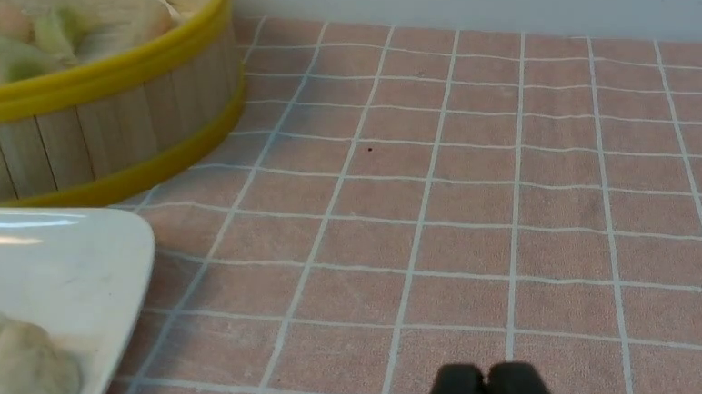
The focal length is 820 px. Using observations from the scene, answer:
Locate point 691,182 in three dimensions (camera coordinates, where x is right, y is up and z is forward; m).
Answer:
(0.179, 0.008, 0.419)

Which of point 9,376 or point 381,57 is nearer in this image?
point 9,376

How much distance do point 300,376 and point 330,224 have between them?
0.10 m

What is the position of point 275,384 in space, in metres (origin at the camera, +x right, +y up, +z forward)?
(-0.029, -0.072, 0.320)

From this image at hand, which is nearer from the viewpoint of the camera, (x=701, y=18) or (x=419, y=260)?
(x=419, y=260)

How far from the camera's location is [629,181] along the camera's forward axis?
42.4 cm

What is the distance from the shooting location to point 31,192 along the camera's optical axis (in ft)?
1.33

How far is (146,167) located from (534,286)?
0.20 meters

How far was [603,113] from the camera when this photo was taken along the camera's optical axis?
484mm

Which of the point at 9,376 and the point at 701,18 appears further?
the point at 701,18

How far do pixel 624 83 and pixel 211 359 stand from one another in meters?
0.32

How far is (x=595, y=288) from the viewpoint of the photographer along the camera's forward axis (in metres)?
0.35

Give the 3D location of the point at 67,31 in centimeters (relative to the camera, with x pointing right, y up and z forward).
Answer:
(-16.4, 9.7, 50.5)

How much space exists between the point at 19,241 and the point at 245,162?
0.12 metres

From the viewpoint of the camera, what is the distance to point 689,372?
1.024 feet

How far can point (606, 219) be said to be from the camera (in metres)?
0.40

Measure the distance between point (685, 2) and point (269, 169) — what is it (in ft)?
1.06

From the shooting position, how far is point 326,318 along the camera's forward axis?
0.35m

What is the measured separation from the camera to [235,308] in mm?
357

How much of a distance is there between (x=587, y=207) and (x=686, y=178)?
6.3 cm

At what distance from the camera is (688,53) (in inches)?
21.48
